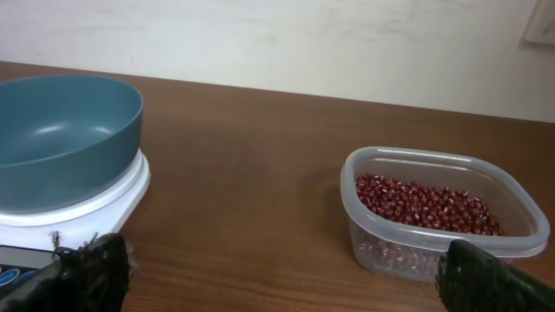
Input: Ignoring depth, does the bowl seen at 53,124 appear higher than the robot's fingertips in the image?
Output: yes
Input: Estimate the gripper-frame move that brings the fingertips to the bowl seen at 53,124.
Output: 25.7 cm to the left, 6.8 cm down and 25.3 cm forward
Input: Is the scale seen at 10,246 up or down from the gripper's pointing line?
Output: down
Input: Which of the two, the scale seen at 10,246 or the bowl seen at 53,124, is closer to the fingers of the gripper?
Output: scale
